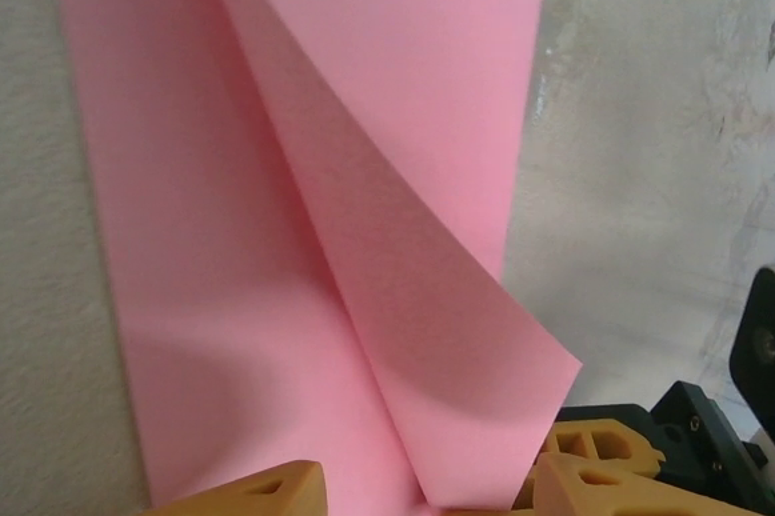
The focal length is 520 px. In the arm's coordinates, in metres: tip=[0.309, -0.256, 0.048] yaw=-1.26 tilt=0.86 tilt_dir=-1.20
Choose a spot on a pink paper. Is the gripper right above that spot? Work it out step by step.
Pink paper: at (312, 315)
Going straight down, the gripper lands at: (316, 408)
Gap right in the picture ≈ 0.001 m
Gap up in the picture ≈ 0.022 m
Picture right, in the arm's axes = (cos(yaw), sin(yaw)) = (cos(-1.26), sin(-1.26)) = (0.306, -0.952)
Picture up, in the arm's axes = (-sin(yaw), cos(yaw)) = (0.952, 0.306)
Move = gap right * picture right + gap up * picture up = 0.001 * (0.306, -0.952) + 0.022 * (0.952, 0.306) = (0.021, 0.006) m
New position = tip + move = (0.309, -0.256) + (0.021, 0.006) = (0.330, -0.250) m
Distance to move = sqrt(0.021^2 + 0.006^2) = 0.022 m
Lined up (within 0.02 m)? 0.022 >= 0.02, so no
